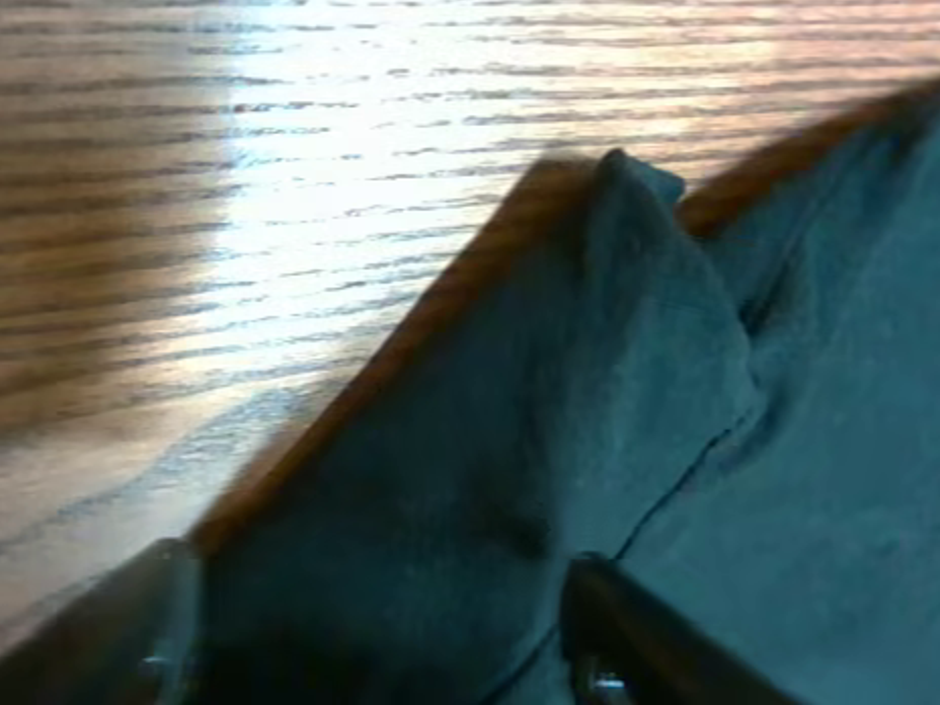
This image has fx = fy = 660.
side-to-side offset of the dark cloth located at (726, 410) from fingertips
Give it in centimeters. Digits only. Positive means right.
7.6
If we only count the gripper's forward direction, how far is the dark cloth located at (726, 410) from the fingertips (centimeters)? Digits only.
5.2
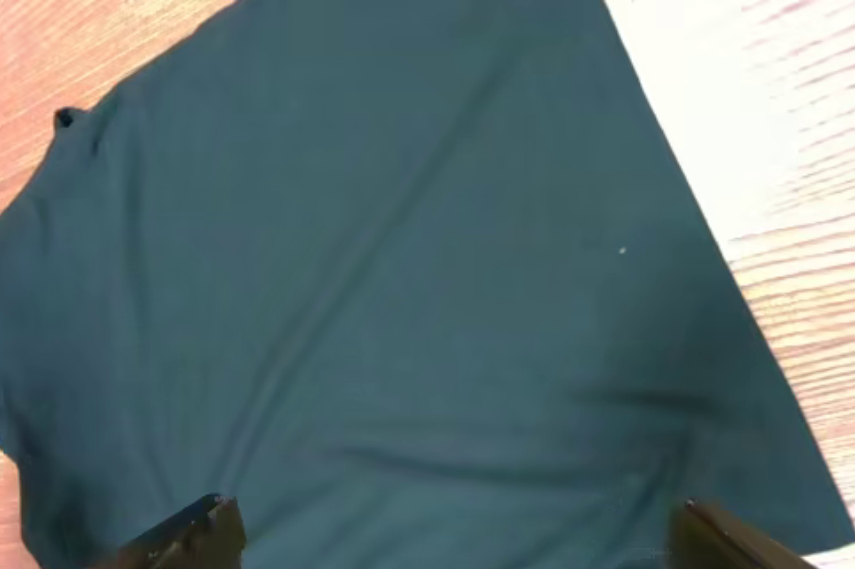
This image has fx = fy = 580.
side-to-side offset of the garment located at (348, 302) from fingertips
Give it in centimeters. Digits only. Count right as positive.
-7.4
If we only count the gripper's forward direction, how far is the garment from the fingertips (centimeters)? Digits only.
29.7
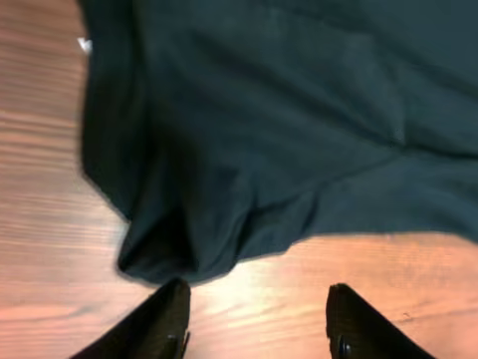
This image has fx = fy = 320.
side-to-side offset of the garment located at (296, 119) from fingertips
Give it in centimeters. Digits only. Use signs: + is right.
2.5
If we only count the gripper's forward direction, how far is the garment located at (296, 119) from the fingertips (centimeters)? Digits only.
15.4
